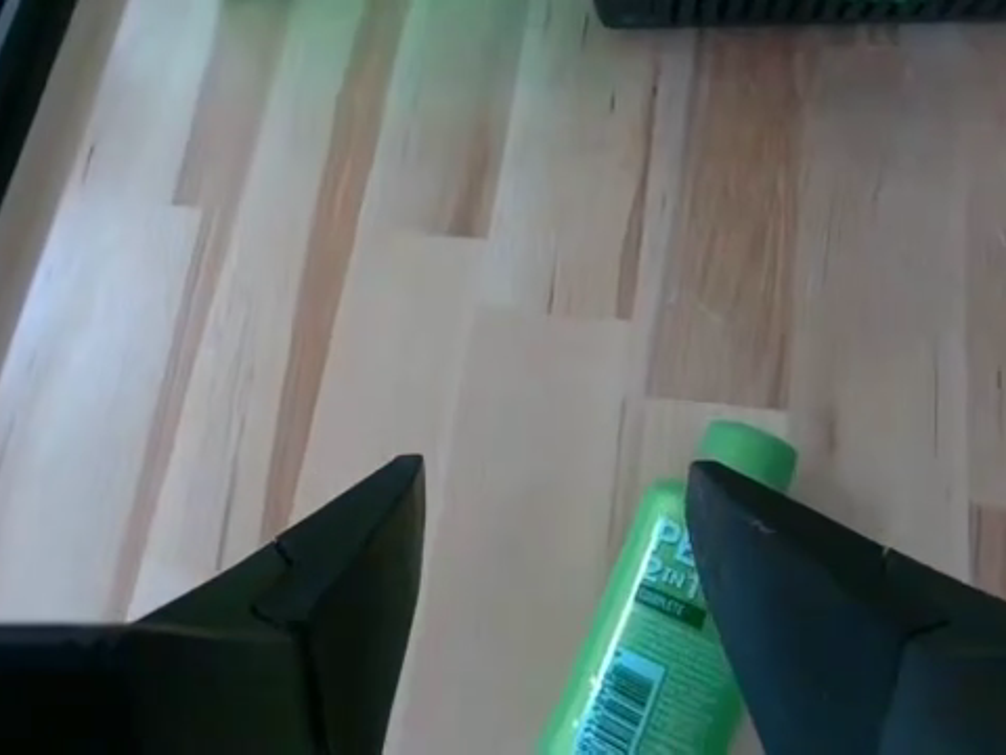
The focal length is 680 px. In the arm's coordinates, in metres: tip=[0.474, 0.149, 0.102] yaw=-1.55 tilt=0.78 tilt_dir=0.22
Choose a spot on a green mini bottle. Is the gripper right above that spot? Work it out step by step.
Green mini bottle: pixel (661, 632)
Going straight down, the gripper lands at: (591, 571)
Offset right in the image ≈ 0.017 m
Offset up in the image ≈ -0.017 m
Image right, in the arm's axes = (cos(yaw), sin(yaw)) = (cos(-1.55), sin(-1.55)) = (0.021, -1.000)
Image up, in the arm's axes = (-sin(yaw), cos(yaw)) = (1.000, 0.021)
Move = offset right · image right + offset up · image up = 0.017 · (0.021, -1.000) + (-0.017) · (1.000, 0.021) = (-0.017, -0.017) m
New position = tip + move = (0.474, 0.149) + (-0.017, -0.017) = (0.457, 0.132) m
Distance to move = √((-0.017)² + (-0.017)²) = 0.024 m
Lined up (within 0.02 m)? 0.024 ≥ 0.02, so no
